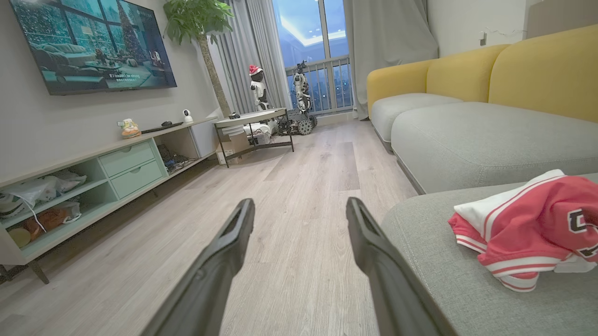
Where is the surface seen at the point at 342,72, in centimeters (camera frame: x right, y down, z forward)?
(70.4, -154.6, 371.8)

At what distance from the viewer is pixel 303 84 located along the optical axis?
10.756 ft

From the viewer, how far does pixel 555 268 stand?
25.8cm

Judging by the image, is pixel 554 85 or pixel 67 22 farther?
pixel 67 22

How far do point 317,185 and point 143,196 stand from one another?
1596 mm

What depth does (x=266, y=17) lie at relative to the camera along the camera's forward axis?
11.293 ft

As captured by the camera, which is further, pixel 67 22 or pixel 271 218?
pixel 67 22

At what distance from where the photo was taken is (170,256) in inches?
43.53

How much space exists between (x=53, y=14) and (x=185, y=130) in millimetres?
1135

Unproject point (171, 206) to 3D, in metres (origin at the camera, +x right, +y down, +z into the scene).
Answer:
(-0.933, 0.277, 1.719)

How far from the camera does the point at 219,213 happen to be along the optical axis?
4.779 feet

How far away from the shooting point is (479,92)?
152.5 cm

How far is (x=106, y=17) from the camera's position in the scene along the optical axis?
1757 millimetres

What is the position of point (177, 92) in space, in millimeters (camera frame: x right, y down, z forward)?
(-1328, -847, 2560)

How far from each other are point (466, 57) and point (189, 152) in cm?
245.9

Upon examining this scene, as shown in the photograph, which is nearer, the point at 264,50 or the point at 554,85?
the point at 554,85

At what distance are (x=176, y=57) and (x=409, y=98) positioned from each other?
250.3 cm

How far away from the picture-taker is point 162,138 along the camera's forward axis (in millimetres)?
2289

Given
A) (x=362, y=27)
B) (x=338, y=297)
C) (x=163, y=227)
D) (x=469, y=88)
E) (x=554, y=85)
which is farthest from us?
(x=362, y=27)

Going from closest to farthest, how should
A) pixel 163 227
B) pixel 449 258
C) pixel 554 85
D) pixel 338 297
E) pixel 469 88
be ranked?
pixel 449 258, pixel 338 297, pixel 554 85, pixel 163 227, pixel 469 88

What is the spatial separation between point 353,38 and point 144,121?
112.43 inches

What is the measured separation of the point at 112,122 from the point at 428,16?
3.823m

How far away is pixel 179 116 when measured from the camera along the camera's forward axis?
8.339 feet
